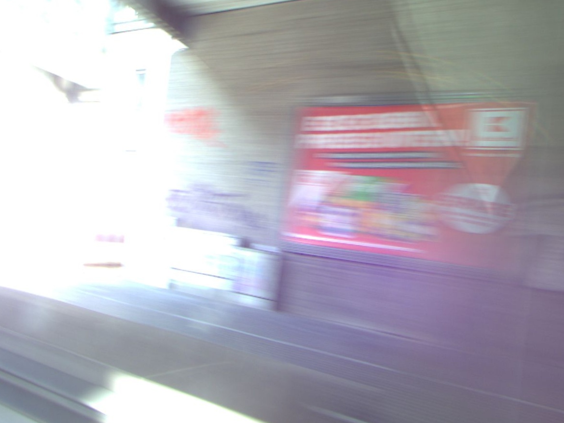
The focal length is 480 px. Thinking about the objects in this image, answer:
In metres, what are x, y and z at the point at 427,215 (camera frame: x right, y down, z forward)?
(2.38, 0.07, 8.13)

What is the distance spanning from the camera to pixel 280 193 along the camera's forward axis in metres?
9.46

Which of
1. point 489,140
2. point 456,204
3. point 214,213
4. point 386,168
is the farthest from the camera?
point 214,213

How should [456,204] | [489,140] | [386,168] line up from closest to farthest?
[489,140]
[456,204]
[386,168]

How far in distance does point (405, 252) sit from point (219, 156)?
14.2 ft

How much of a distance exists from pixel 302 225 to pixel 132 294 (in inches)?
134

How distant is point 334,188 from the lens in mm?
8872

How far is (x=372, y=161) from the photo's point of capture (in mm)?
8605

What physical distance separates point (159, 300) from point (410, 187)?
15.6 ft

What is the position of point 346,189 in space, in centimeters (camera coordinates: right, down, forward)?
(115, -37, 877)

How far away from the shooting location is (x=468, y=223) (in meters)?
2.04

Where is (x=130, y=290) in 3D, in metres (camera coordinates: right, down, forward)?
(-2.97, 1.48, 9.02)

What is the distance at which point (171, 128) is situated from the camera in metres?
10.9

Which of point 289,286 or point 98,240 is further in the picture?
point 98,240

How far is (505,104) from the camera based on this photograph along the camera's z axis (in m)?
2.04

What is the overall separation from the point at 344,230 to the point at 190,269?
324 centimetres

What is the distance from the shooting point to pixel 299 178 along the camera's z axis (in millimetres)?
9189

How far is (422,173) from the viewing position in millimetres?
8247

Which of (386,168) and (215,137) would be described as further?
(215,137)

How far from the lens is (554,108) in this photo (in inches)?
77.1

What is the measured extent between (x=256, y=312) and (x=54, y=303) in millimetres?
3391

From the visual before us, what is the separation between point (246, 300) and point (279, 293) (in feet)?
2.16
